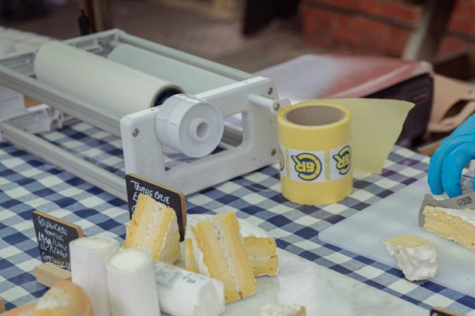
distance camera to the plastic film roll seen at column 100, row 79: 1.7 meters.
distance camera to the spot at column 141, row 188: 1.5 meters.
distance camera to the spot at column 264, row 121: 1.7 meters.
